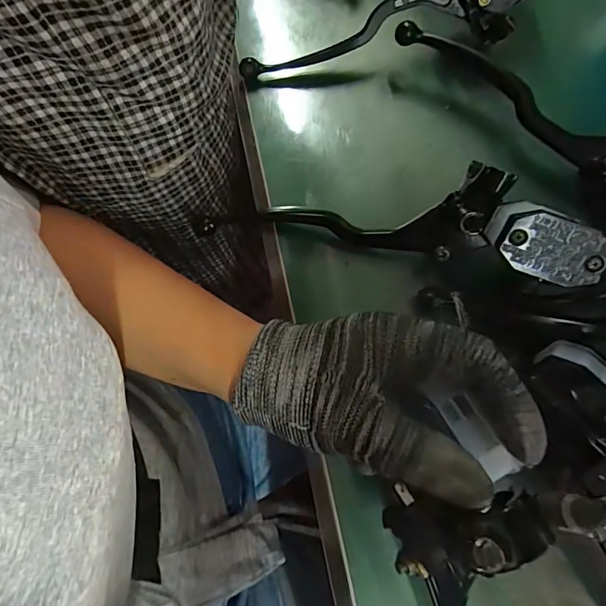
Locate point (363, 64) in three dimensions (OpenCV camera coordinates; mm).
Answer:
(50, -200, 355)

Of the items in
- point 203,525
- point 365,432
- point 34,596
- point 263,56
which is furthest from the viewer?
point 263,56

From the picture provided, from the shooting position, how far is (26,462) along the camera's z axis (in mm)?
144

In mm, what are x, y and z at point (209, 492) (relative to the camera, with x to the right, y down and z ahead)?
(-72, 140, 344)

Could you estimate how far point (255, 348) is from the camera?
237mm

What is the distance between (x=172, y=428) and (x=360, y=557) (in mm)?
157

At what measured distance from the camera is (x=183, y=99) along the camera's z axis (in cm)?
25.6

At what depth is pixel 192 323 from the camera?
26.1cm

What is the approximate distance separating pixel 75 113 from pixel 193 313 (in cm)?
13.6

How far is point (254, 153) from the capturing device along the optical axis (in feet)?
1.081

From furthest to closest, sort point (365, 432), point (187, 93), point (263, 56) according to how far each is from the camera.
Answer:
point (263, 56) → point (187, 93) → point (365, 432)

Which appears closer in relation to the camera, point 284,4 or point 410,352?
point 410,352

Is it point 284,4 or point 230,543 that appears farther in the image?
point 284,4

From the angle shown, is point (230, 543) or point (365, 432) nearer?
point (365, 432)

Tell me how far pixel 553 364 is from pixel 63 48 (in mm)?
305

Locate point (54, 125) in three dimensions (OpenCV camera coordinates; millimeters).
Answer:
(-146, -104, 236)

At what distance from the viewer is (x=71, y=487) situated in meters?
0.157

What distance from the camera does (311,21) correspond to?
371 mm

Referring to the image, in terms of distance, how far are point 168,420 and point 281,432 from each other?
0.149 meters

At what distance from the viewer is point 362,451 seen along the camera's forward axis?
8.28 inches

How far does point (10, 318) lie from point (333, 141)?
0.864ft

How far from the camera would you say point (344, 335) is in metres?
0.227

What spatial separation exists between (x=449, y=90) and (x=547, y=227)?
17.0cm
